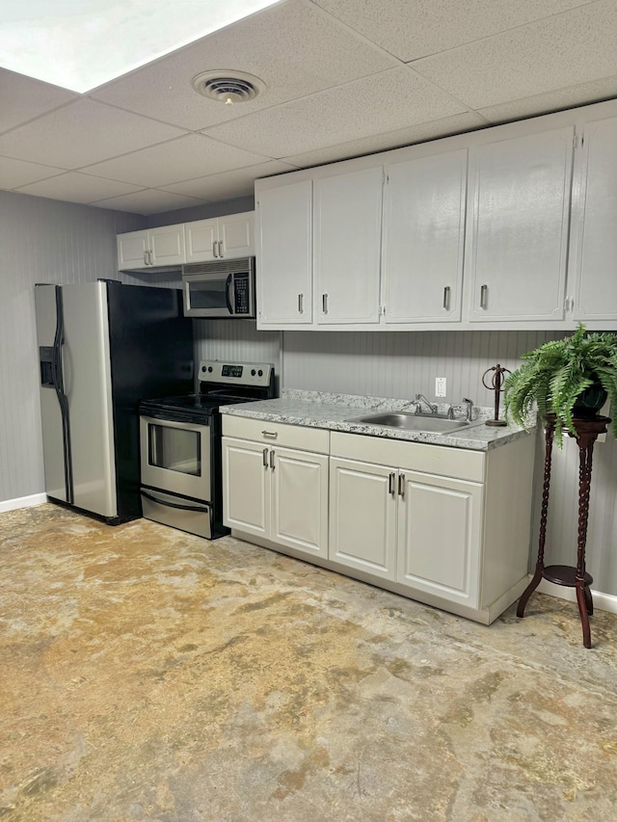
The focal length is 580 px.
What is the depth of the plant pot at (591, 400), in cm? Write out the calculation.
Opposite edges: (600, 384), (580, 419)
Real size ≈ 16.5 cm
Size in pixels = √((600 − 580)² + (419 − 384)²) = 40 px
Distance = focal length × real size ÷ size in pixels = 580 × 16.5 ÷ 40 = 239.2 cm
